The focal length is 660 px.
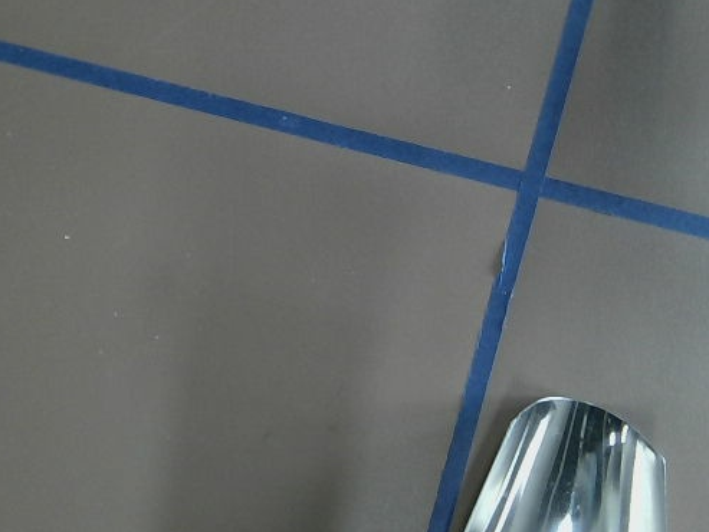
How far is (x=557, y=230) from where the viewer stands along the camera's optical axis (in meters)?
0.31

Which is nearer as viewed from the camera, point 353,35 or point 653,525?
point 653,525

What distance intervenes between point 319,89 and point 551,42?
0.368 ft

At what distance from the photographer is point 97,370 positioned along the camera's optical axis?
334mm

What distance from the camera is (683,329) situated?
30.8 cm

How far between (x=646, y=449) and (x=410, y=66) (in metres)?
0.21

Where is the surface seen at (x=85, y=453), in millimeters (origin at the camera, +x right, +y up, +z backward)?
(-134, -94, -334)

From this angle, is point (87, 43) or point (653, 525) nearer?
point (653, 525)

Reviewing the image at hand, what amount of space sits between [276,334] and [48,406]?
121mm

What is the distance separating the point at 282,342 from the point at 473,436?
0.339ft

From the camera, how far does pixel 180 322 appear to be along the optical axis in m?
0.33

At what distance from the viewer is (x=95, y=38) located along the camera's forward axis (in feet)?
1.11

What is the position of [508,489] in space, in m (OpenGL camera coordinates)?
(0.071, -0.103, -0.300)

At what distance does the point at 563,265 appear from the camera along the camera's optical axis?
314 mm

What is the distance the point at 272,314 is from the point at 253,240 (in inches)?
1.46

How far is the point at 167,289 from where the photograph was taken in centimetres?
33.1

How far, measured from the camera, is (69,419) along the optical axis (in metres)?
0.34

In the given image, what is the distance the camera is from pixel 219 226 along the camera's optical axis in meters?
0.33

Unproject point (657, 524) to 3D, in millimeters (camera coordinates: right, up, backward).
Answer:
(138, -118, -293)

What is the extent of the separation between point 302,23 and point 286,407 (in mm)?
187
